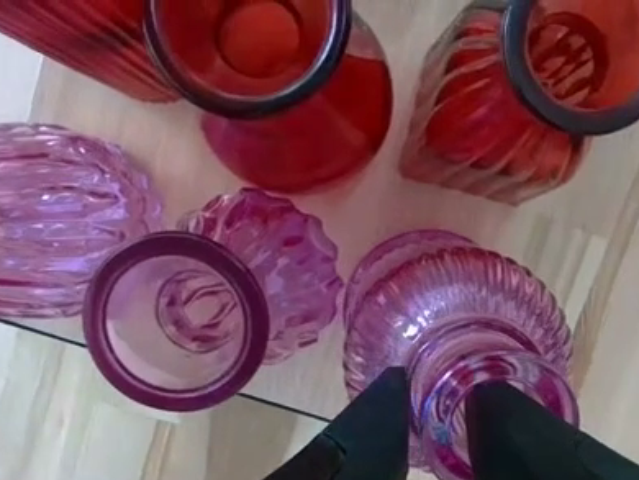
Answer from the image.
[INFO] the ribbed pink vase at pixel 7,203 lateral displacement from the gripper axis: Left: 11.7 centimeters.
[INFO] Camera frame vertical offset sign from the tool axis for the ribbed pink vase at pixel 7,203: Up.
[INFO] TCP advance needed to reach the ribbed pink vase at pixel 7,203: 4.8 centimeters.
